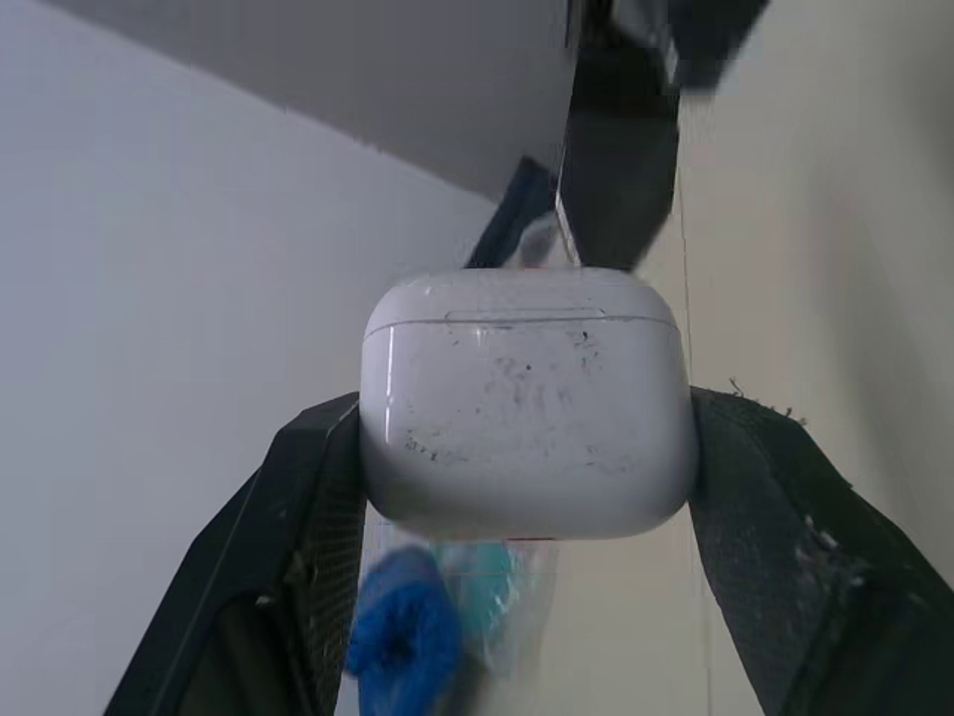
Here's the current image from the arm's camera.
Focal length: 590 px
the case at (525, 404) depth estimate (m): 0.09
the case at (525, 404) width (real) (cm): 5
